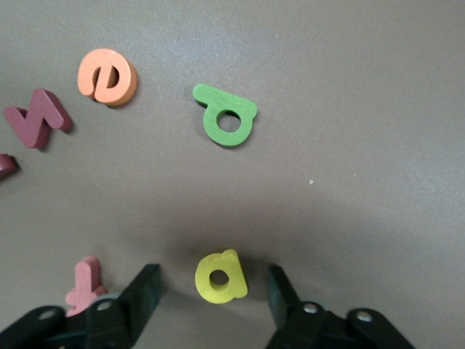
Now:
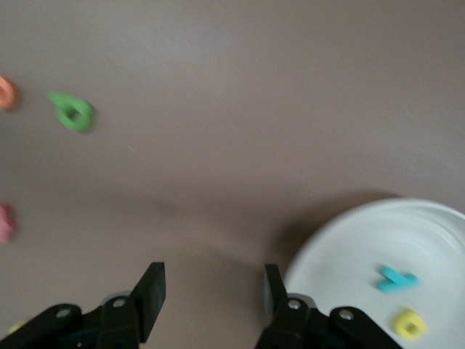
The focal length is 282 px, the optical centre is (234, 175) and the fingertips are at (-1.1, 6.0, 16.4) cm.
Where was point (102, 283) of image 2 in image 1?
out of view
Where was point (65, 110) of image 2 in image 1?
[216, 113]
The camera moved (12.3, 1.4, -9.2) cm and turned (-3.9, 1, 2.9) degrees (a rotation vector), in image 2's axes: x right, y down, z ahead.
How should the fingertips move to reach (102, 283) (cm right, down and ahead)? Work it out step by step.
Same point in image 1: out of view, so can't triangulate
Depth by eye ~ 25.8 cm
Right of the camera ~ -12.2 cm
Down from the camera ~ 10.0 cm
Offset = (right, down, depth) - fingertips = (-12.2, 10.0, 25.8) - (-1.1, 6.0, 16.4) = (-11.1, 4.0, 9.4) cm
If I closed now, would that point be between the fingertips? no
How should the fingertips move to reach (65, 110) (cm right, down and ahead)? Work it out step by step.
Same point in image 1: (216, 113)
Lens distortion: small
Corrected for the turn = (216, 113) rotated by (3.9, -1, -2.9) degrees = (207, 94)
Parallax in x = 207 - 65 = 142 px
Pixels from centre = 207 - 234 = -27 px
Depth = (focal length * move right - pixels from centre * move ahead) / parallax = (282 * 12.3 - (-27) * (-9.2)) / 142 = (3468.6 - 248.4) / 142 = 3220.2 / 142 = 22.7 cm
Right of the camera ~ -13.8 cm
Down from the camera ~ -5.3 cm
Offset = (right, down, depth) - fingertips = (-13.8, -5.3, 22.7) - (-1.1, 6.0, 16.4) = (-12.7, -11.3, 6.3) cm
If I closed now, would that point be between the fingertips? no
